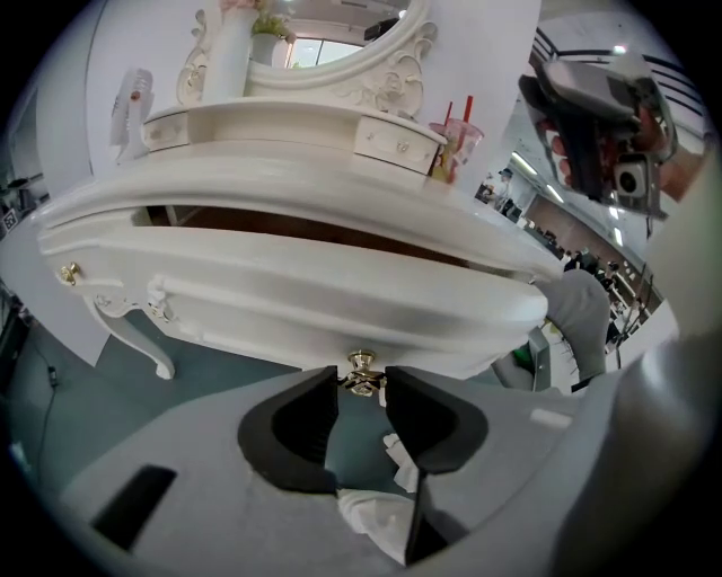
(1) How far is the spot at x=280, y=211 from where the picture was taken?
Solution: 8.9 cm
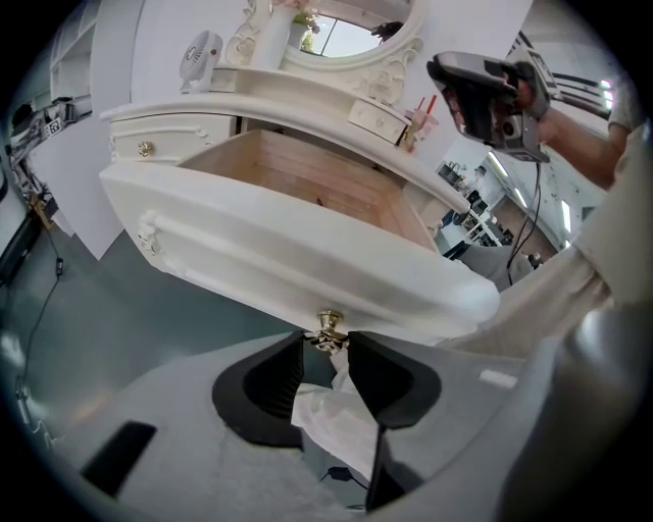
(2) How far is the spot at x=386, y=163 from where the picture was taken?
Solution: 21.3 cm
